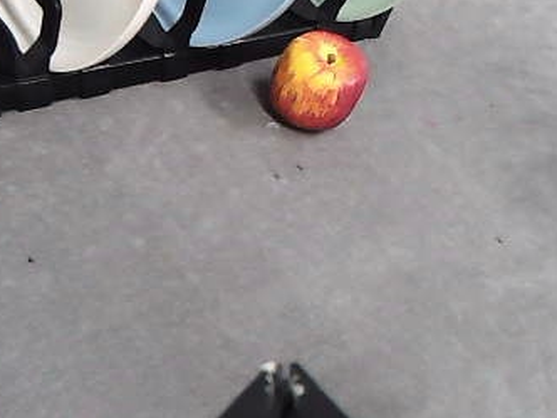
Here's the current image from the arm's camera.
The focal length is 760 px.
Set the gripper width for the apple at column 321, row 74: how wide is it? 6.7 centimeters
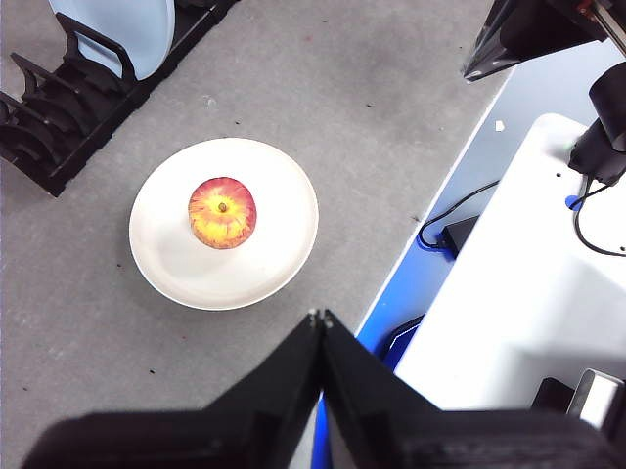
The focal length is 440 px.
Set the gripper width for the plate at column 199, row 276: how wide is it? 20.3 centimeters
